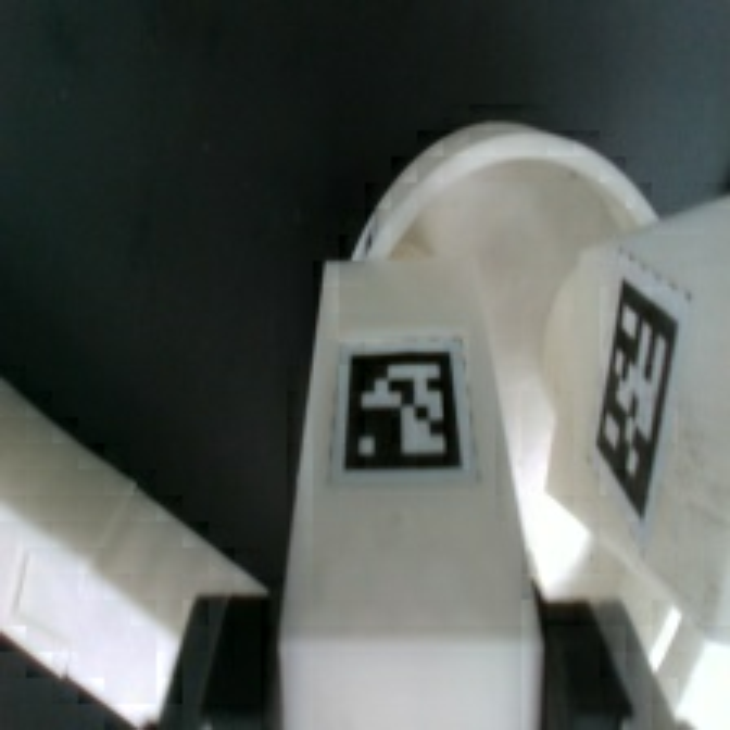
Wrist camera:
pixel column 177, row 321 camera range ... 0.161m
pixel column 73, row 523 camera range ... 0.147m
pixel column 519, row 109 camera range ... 0.150m
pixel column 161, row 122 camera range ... 0.151m
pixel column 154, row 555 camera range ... 0.156m
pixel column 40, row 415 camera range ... 0.165m
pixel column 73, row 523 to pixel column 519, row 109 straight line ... 0.144m
